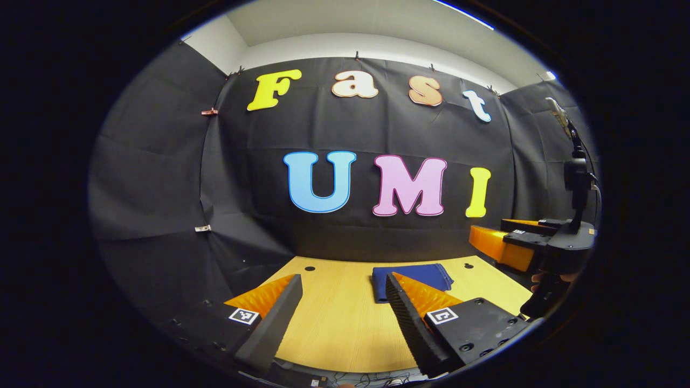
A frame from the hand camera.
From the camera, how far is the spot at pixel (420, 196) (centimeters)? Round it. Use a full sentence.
From the lens, the spot at pixel (420, 196) is about 76cm away.
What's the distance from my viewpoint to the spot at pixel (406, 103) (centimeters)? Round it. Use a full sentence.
The spot at pixel (406, 103) is at a depth of 73cm.
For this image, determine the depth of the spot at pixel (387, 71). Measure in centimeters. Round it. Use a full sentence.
From where the picture was taken, the spot at pixel (387, 71) is about 72cm away.
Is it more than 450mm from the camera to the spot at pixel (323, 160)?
Yes.
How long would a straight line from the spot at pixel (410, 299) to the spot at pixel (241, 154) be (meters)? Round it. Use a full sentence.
A string stretched from the spot at pixel (410, 299) to the spot at pixel (241, 154) would measure 0.96m.
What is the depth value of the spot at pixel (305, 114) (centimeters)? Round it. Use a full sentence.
From where the picture was taken, the spot at pixel (305, 114) is about 76cm away.
